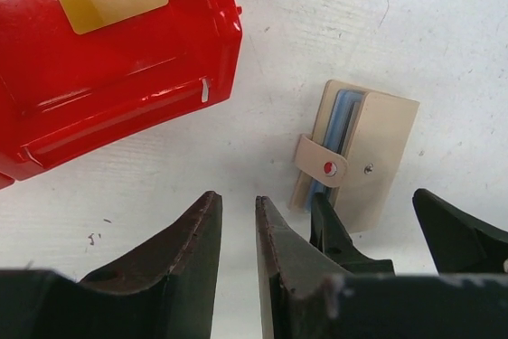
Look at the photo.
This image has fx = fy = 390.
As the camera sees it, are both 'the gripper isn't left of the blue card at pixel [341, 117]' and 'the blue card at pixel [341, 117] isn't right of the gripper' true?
no
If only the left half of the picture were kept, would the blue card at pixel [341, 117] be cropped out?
yes
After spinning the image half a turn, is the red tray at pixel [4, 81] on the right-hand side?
yes
